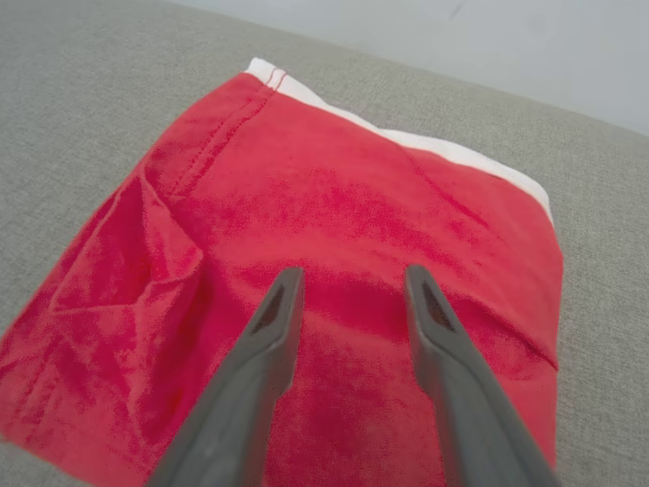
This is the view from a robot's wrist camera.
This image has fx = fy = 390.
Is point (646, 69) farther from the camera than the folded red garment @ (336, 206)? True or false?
True

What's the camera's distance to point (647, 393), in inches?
5.5

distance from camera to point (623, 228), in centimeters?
19.3

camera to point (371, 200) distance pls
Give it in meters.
0.148

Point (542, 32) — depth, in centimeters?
38.4

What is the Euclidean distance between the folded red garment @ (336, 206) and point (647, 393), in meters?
0.146

